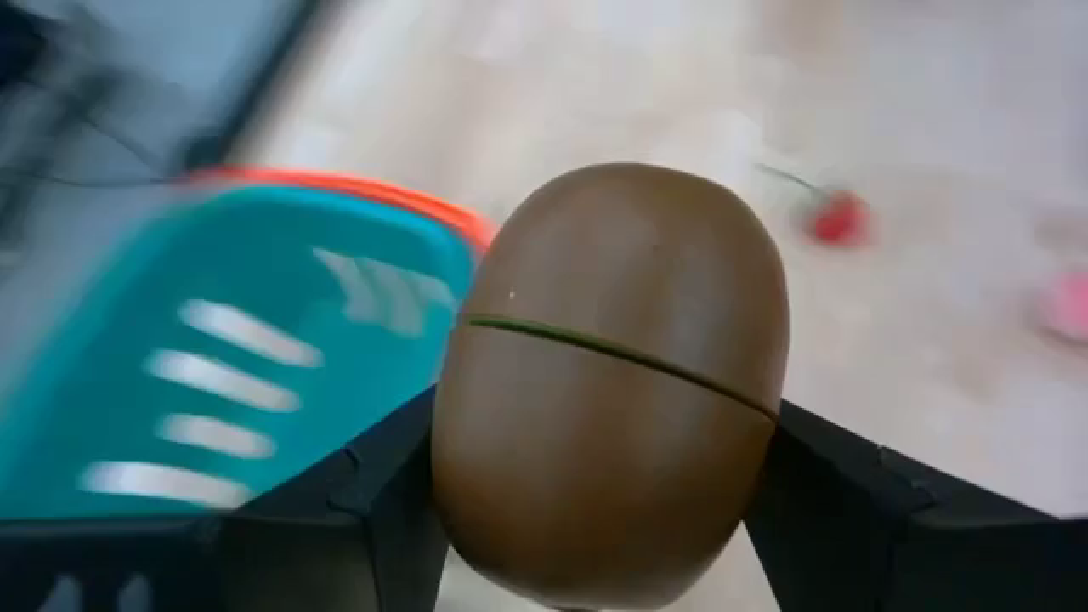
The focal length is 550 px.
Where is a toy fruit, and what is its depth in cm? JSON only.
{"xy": [614, 383], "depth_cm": 7.1}
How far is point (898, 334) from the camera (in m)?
0.243
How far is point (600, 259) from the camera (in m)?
0.075
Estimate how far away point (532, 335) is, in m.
0.075
